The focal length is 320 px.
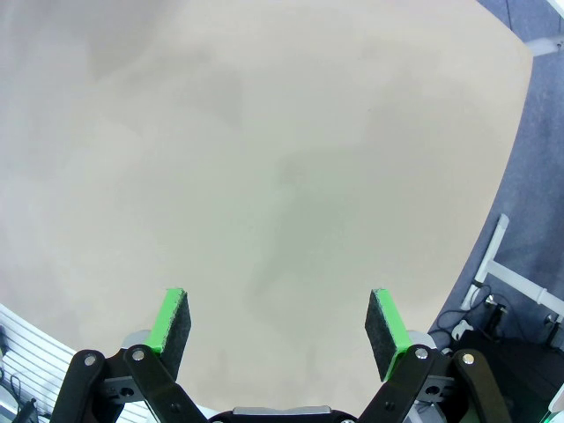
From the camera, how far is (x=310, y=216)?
32.9 centimetres

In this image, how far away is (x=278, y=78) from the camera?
0.959 feet

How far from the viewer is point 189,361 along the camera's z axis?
13.85 inches

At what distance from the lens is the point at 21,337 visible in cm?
32.7

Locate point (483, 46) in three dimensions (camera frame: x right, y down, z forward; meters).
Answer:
(0.252, -0.216, 0.305)

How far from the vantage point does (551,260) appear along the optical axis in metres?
1.456

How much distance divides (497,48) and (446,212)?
0.234m

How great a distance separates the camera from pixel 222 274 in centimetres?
33.0

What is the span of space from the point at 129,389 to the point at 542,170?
194.4 cm

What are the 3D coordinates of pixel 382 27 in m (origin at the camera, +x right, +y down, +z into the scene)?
(0.106, -0.203, 0.288)

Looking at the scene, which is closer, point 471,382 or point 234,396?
point 471,382

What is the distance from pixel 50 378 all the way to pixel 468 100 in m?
0.691

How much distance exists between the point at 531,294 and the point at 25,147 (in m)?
1.595

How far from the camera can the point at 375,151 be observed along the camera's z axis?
12.62 inches

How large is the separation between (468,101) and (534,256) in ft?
5.562

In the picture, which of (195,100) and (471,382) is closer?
(471,382)

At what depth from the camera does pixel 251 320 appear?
1.142 feet

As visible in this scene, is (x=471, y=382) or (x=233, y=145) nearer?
(x=471, y=382)

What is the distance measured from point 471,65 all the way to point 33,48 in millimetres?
533

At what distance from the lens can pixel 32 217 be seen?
29.5cm

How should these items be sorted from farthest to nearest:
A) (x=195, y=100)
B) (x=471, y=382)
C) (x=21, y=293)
(x=21, y=293) > (x=195, y=100) > (x=471, y=382)

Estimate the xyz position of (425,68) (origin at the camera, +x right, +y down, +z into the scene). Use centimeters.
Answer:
(15.8, -16.6, 30.3)

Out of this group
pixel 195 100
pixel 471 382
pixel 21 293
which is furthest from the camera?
pixel 21 293
